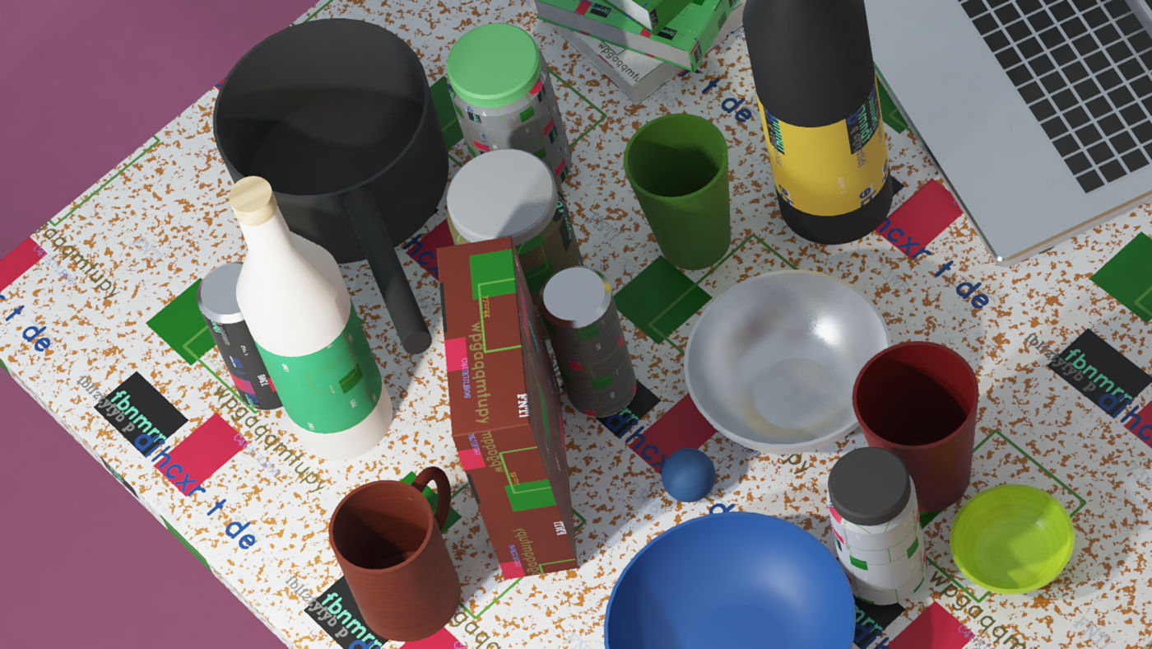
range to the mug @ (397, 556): 2.63 metres.
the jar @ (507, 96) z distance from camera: 2.67 metres.
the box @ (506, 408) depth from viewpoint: 2.44 metres.
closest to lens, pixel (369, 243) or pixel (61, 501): Pixel (369, 243).
